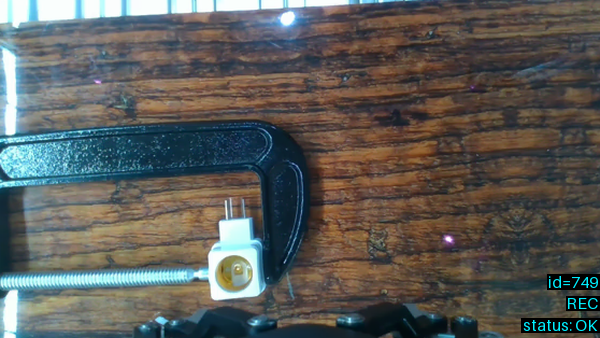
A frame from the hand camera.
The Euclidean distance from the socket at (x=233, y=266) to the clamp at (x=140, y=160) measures 120 millimeters.
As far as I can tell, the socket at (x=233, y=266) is 393 millimeters from the camera.
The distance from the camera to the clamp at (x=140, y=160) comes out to 415 millimeters.
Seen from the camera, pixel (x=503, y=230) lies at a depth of 423 millimeters.
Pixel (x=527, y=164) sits 423 millimeters from the camera.
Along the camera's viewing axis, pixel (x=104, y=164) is 416 millimeters out.
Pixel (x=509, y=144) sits 423 millimeters from the camera.
